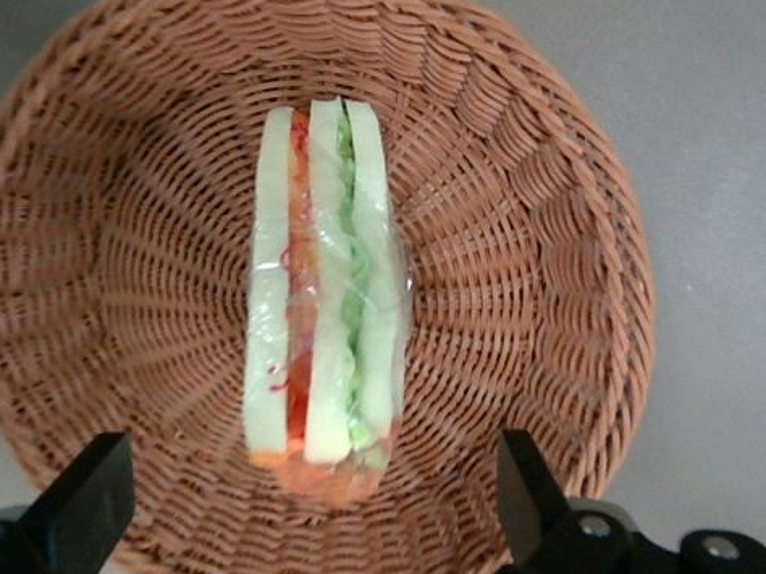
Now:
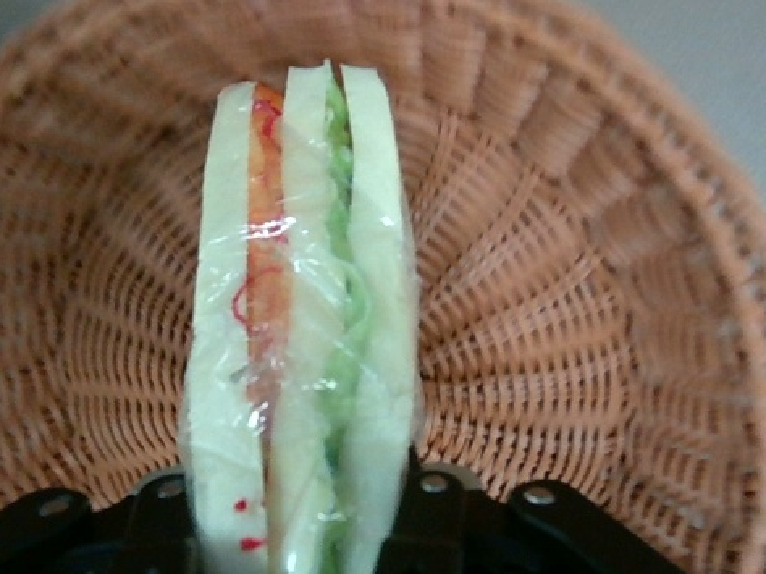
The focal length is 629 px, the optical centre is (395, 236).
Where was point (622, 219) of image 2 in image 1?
[530, 170]
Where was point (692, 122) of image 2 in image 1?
[571, 98]
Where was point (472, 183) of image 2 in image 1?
[420, 140]
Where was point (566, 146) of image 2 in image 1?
[490, 114]
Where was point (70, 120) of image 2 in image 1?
[111, 85]
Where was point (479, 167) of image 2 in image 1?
[426, 128]
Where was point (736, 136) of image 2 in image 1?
[625, 110]
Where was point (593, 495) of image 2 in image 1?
[510, 384]
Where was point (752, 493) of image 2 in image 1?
[610, 369]
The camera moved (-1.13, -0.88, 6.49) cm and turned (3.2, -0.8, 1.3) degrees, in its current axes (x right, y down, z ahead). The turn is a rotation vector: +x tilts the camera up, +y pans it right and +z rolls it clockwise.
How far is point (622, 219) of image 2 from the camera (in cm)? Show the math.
In image 1: (530, 170)
Lens distortion: small
Without the rotation = (530, 170) rotated by (-3.2, 0.8, -1.3) degrees = (537, 202)
Shift in x = 537 - 622 = -85 px
Pixels from centre = 537 - 395 = 142 px
Depth = (focal length * move right - pixels from centre * move ahead) / shift = (629 * (-1.13) - 142 * 6.49) / (-85) = (-710.77 - 921.58) / (-85) = -1632.35 / (-85) = 19.2 cm
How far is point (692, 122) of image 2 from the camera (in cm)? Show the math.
In image 1: (571, 98)
Lens distortion: small
Without the rotation = (571, 98) rotated by (-3.2, 0.8, -1.3) degrees = (576, 130)
Shift in x = 576 - 692 = -116 px
Pixels from centre = 576 - 395 = 181 px
Depth = (focal length * move right - pixels from centre * move ahead) / shift = (629 * (-1.13) - 181 * 6.49) / (-116) = (-710.77 - 1174.69) / (-116) = -1885.46 / (-116) = 16.3 cm
